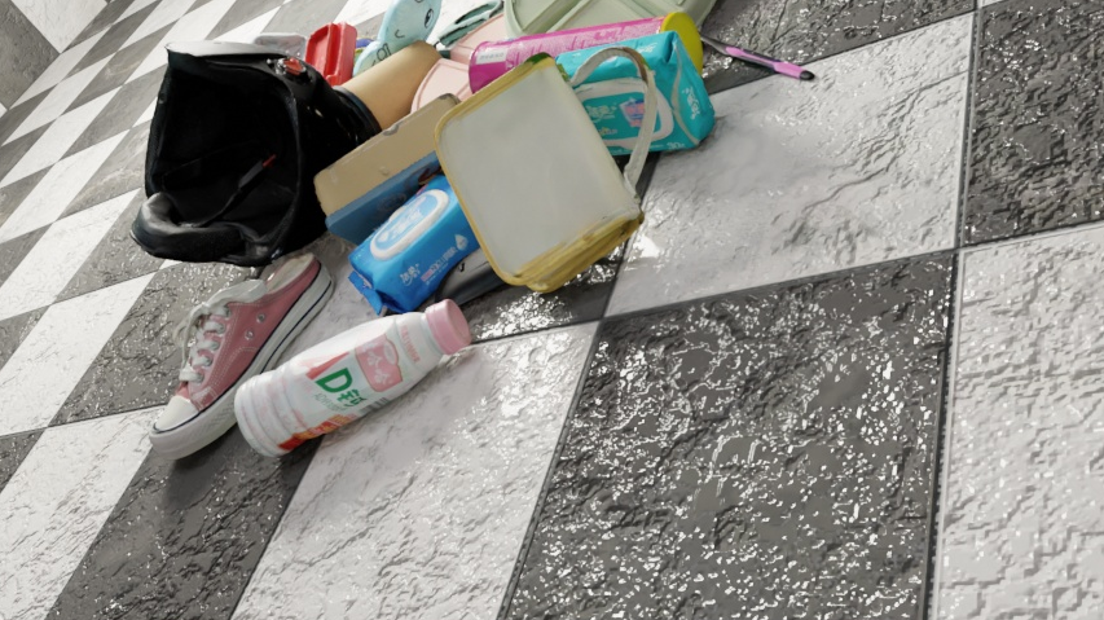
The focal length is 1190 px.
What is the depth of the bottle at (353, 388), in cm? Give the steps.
Edges: (239, 429), (464, 318)
Actual size across the view ≈ 20.1 cm
Size in the image = √((464 − 239)² + (429 − 318)²) = 251 px
Depth = focal length × actual size ÷ size in the image = 1190 × 20.1 ÷ 251 = 95.3 cm
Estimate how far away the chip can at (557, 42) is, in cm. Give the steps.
Edges: (468, 62), (702, 42)
Actual size across the view ≈ 21.3 cm
Size in the image = √((702 − 468)² + (62 − 42)²) = 235 px
Depth = focal length × actual size ÷ size in the image = 1190 × 21.3 ÷ 235 = 107.9 cm
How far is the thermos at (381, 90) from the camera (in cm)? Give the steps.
Edges: (360, 102), (441, 56)
Actual size across the view ≈ 10.5 cm
Size in the image = √((441 − 360)² + (102 − 56)²) = 93 px
Depth = focal length × actual size ÷ size in the image = 1190 × 10.5 ÷ 93 = 134.4 cm
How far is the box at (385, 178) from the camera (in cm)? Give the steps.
Edges: (317, 196), (458, 100)
Actual size across the view ≈ 16.3 cm
Size in the image = √((458 − 317)² + (196 − 100)²) = 171 px
Depth = focal length × actual size ÷ size in the image = 1190 × 16.3 ÷ 171 = 113.4 cm
